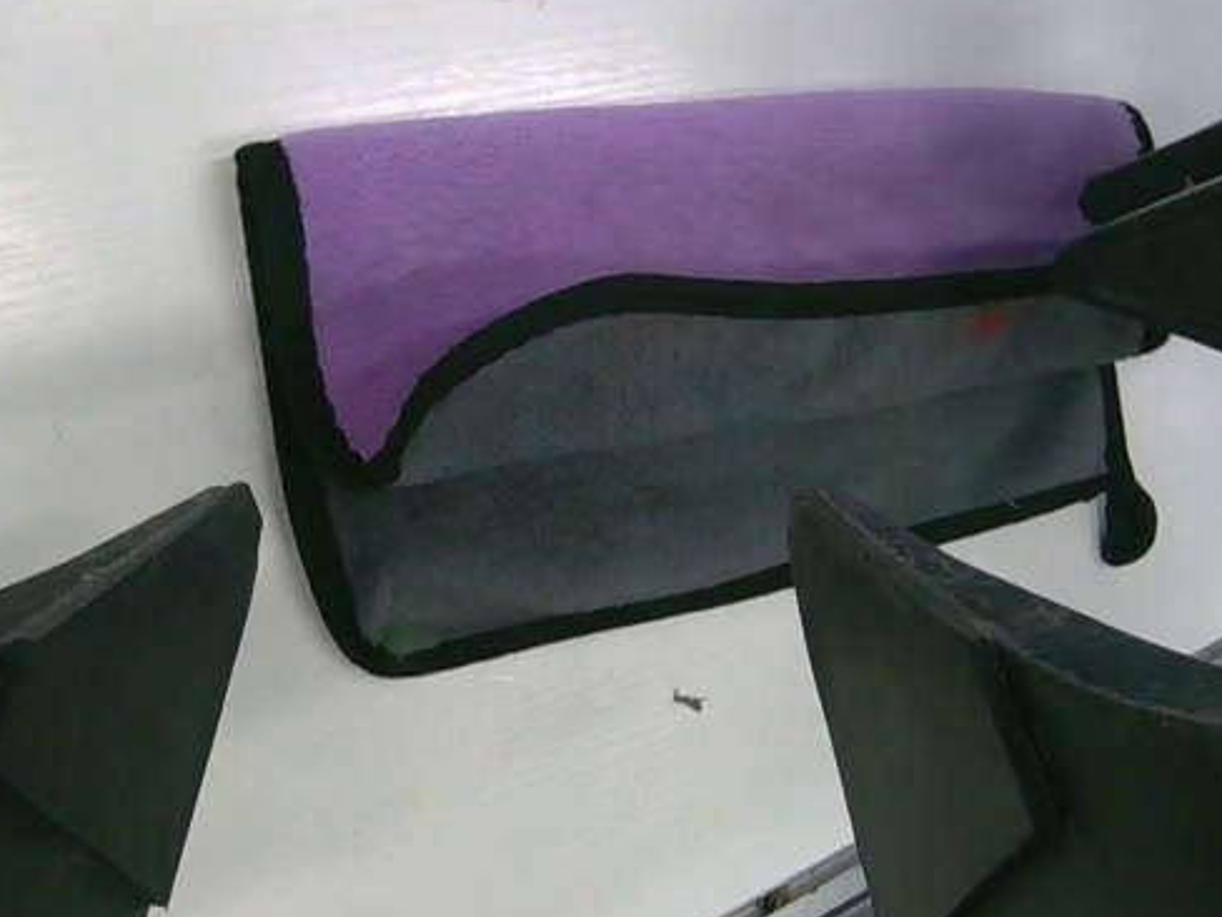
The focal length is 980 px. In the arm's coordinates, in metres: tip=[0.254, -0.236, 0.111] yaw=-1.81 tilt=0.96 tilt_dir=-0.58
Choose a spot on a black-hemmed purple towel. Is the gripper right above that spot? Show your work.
Black-hemmed purple towel: pixel (572, 341)
Spot straight below the gripper: (378, 468)
Offset right in the image ≈ 0.048 m
Offset up in the image ≈ 0.029 m
Image right, in the arm's axes = (cos(yaw), sin(yaw)) = (cos(-1.81), sin(-1.81)) = (-0.237, -0.972)
Image up, in the arm's axes = (-sin(yaw), cos(yaw)) = (0.972, -0.237)
Move = offset right × image right + offset up × image up = 0.048 × (-0.237, -0.972) + 0.029 × (0.972, -0.237) = (0.017, -0.054) m
Target = tip + move = (0.254, -0.236) + (0.017, -0.054) = (0.271, -0.290) m
Distance to move = √(0.017² + (-0.054)²) = 0.057 m
Lined up (within 0.02 m)? 0.057 ≥ 0.02, so no
